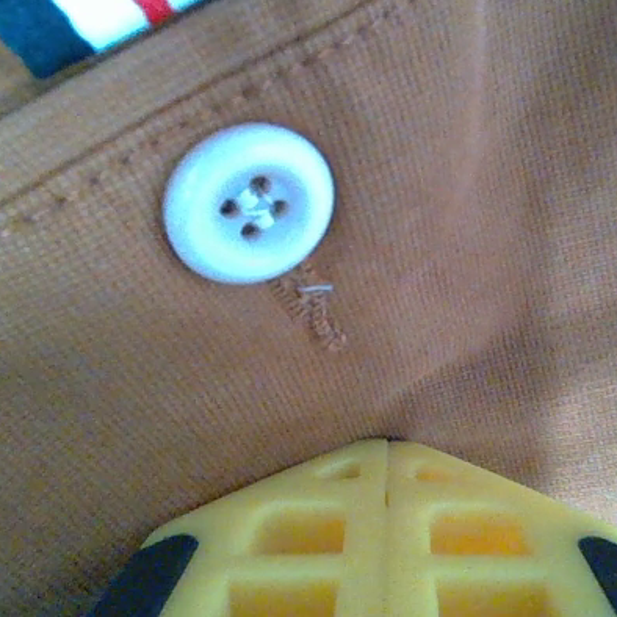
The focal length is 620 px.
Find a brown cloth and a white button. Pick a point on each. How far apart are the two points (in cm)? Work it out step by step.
Brown cloth: at (592, 93), depth ≈ 7.0 cm
White button: at (248, 201), depth ≈ 5.9 cm
Offset across the image ≈ 3.9 cm
Depth offset = 7.0 - 5.9 = 1.1 cm
Distance = √(offset across the image² + depth offset²) = √(3.9² + 1.1²) = 4.1 cm
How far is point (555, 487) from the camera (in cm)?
9.2
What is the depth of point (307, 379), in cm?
7.2
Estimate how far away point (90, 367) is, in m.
0.062
